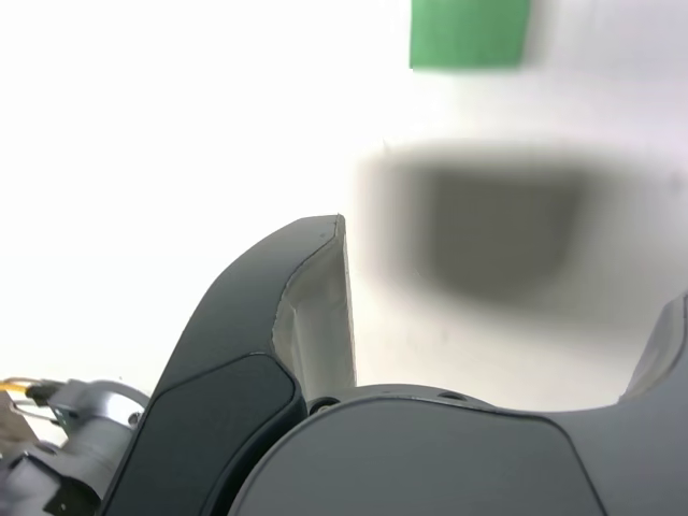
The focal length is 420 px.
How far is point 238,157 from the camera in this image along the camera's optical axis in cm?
23.7

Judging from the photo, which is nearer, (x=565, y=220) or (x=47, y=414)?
(x=565, y=220)

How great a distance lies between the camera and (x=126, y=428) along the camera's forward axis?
1.273ft

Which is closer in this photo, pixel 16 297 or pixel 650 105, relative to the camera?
pixel 650 105

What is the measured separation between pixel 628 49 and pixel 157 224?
0.883 feet

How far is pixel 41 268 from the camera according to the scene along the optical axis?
13.12 inches

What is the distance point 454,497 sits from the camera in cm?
5.0

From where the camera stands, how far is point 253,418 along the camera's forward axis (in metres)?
0.064

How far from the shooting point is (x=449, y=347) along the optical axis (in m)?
0.269

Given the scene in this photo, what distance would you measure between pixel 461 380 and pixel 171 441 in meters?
0.249

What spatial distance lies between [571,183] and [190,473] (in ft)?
0.663

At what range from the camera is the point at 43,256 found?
32.5cm

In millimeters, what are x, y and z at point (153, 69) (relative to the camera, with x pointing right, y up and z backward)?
(-100, 101, -223)

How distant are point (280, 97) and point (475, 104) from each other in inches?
3.77

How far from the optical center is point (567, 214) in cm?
20.6

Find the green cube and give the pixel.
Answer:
[470, 32]

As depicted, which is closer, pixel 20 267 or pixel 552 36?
pixel 552 36

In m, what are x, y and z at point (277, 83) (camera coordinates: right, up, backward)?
(-0.031, 0.088, -0.210)
